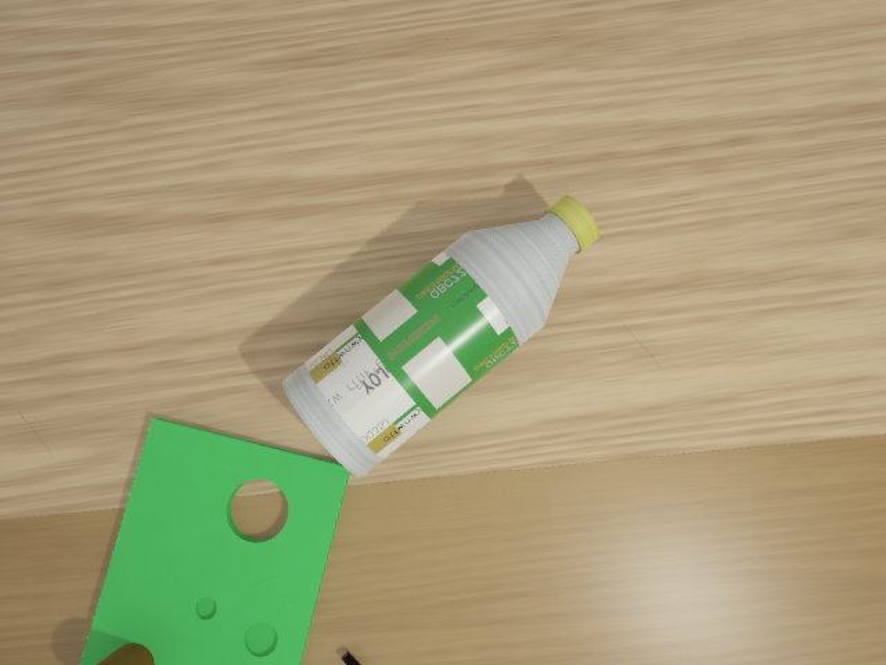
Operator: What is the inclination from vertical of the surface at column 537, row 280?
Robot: 50°
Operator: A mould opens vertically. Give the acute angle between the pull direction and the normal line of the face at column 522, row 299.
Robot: 30°
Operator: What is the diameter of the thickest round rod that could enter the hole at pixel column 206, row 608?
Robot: 1.2 centimeters
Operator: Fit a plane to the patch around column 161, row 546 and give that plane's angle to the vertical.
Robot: 90°
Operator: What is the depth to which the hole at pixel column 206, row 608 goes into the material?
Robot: 0.4 centimeters
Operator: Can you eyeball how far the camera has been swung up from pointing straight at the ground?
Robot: 7°
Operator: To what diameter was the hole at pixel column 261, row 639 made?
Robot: 1.8 centimeters
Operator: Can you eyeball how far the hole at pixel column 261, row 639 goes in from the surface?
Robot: 0.4 centimeters
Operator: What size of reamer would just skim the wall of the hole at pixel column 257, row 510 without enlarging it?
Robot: 3.5 centimeters
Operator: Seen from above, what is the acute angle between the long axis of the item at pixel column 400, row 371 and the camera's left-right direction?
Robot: 40°
